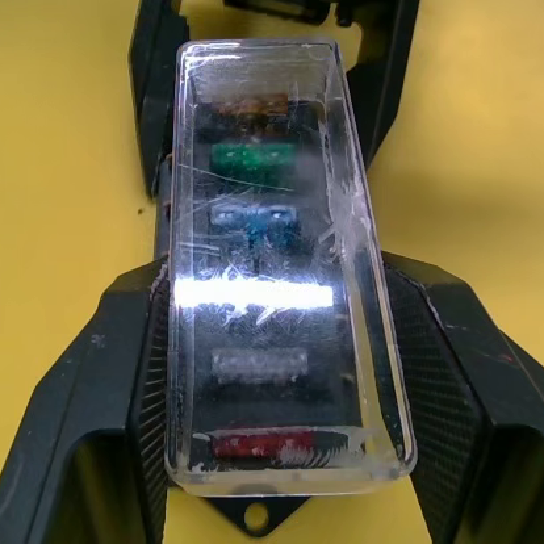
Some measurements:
the depth at the green fuse? I'd say 10.7 centimetres.
Check the length of the green fuse. Probably 1.7 centimetres.
